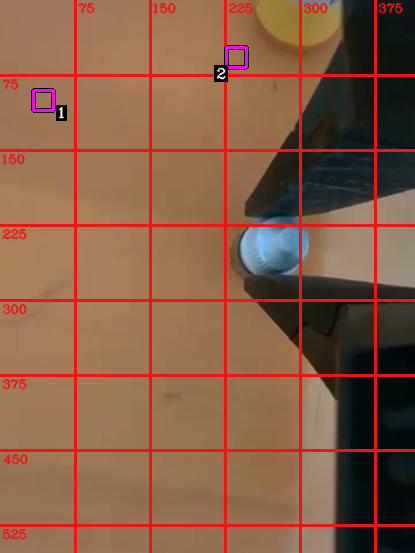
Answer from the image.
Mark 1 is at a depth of 5.5 inches.
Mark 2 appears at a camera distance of 5.8 inches.
